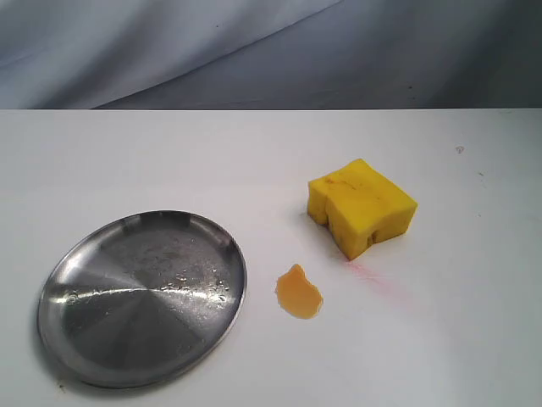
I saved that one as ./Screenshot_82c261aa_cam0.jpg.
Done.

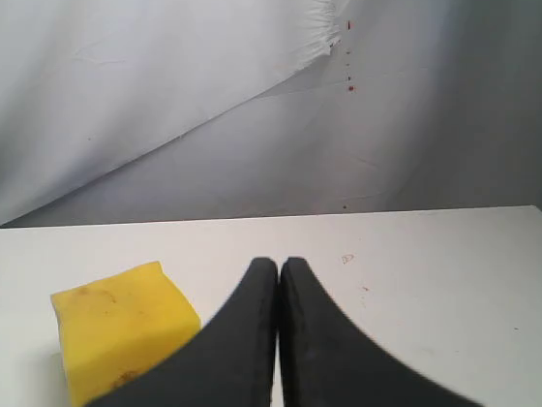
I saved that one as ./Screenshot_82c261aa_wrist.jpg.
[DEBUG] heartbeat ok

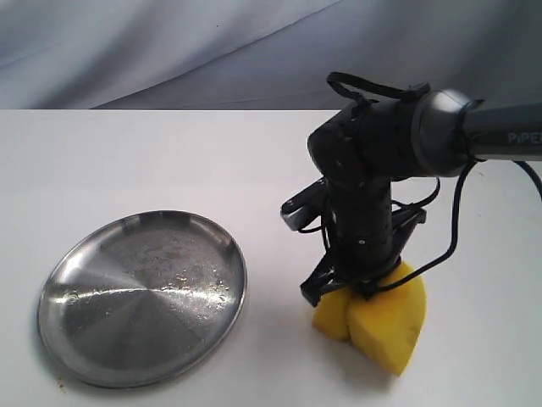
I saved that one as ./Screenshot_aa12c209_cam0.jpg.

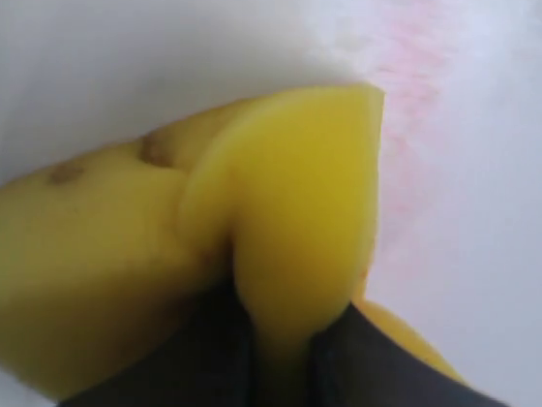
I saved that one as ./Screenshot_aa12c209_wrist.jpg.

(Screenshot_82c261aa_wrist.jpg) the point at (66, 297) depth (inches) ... 17.1
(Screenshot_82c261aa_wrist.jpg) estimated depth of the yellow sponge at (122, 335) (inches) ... 14.9
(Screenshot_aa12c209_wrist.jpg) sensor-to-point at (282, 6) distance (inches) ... 4.7
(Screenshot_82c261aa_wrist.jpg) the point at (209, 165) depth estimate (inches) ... 36.1
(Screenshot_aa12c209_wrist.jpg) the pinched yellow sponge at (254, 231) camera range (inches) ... 3.8
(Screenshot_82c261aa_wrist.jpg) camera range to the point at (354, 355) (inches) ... 3.1
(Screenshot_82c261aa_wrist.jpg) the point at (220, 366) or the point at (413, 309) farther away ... point at (413, 309)
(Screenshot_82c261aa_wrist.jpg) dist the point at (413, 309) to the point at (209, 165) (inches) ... 21.0
